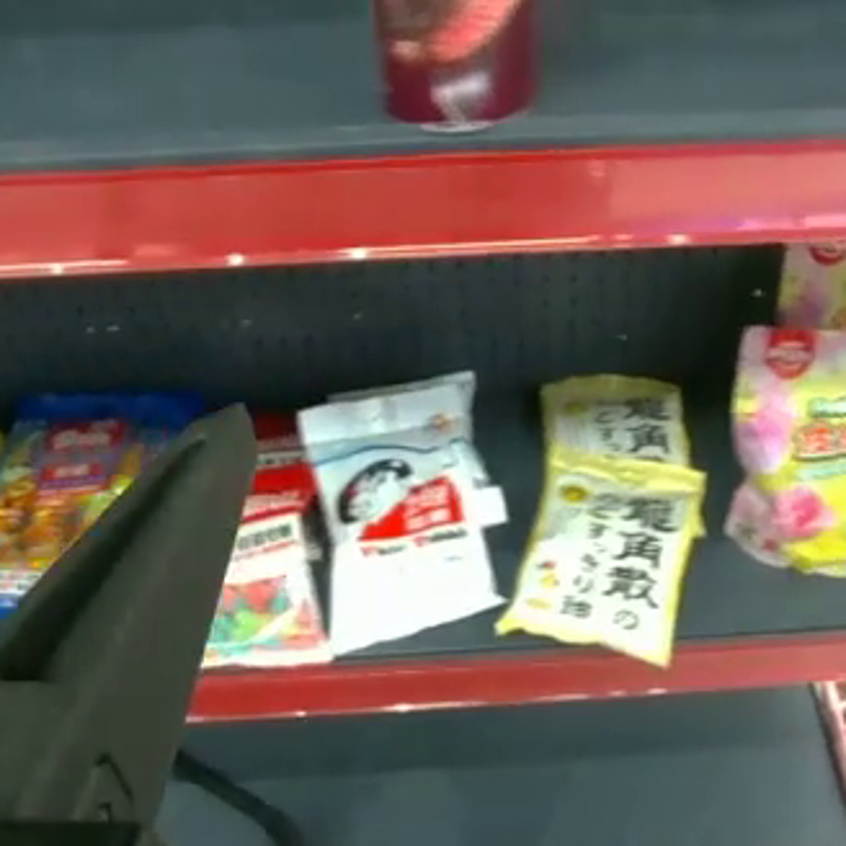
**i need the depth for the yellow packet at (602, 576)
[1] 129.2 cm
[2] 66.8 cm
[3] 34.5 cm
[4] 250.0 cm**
[2] 66.8 cm

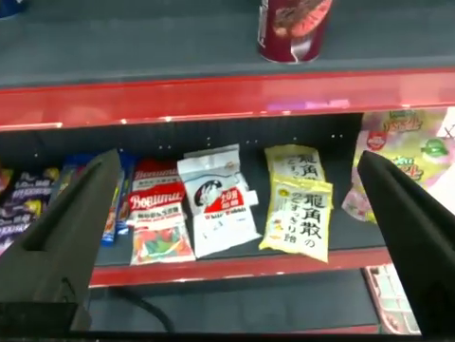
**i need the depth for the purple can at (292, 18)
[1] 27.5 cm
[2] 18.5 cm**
[1] 27.5 cm

